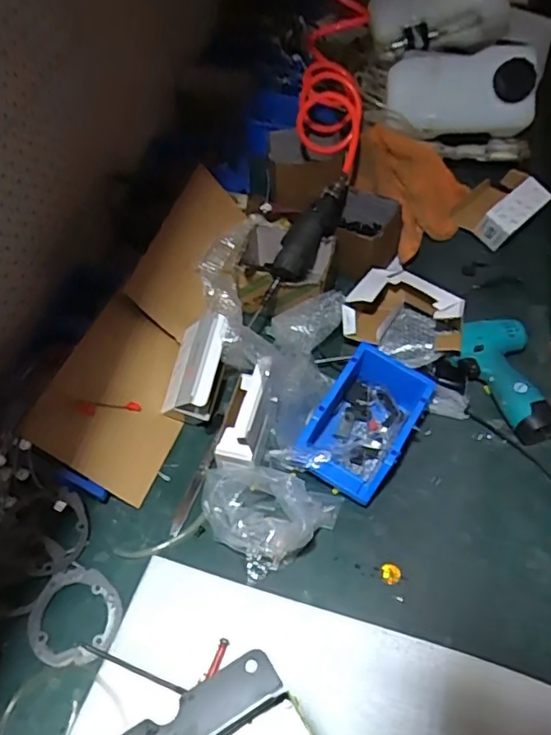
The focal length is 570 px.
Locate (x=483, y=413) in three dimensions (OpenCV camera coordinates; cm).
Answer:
(29.2, 6.4, 80.2)

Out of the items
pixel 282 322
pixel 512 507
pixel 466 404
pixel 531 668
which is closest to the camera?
pixel 531 668

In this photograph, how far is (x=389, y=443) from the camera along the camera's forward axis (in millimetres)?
765

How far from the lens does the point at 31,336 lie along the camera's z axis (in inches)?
31.91

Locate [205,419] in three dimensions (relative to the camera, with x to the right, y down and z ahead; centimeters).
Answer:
(-9.6, 7.2, 77.9)

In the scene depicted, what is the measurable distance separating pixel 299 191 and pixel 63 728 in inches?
34.75

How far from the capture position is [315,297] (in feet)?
2.773

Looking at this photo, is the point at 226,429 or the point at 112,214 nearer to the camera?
the point at 226,429

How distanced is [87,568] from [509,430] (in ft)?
1.906

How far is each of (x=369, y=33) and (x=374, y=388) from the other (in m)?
0.720

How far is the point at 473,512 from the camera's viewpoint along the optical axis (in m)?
0.712

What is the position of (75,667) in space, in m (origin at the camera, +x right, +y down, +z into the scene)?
(-0.223, 0.334, 0.626)

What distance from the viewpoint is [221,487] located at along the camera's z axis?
70.6 centimetres

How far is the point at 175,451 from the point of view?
79.5 centimetres

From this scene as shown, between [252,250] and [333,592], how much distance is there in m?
0.530

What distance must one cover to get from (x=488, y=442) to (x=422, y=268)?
1.056 ft

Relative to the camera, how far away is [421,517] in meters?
0.716

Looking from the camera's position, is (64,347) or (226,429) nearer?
(226,429)

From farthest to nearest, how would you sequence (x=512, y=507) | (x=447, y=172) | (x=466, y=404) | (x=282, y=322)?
(x=447, y=172) → (x=282, y=322) → (x=466, y=404) → (x=512, y=507)

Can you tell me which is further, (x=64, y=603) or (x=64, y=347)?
(x=64, y=347)

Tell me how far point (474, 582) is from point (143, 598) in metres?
0.392

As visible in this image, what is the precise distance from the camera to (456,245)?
3.212 feet

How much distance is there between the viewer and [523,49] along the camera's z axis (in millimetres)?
994
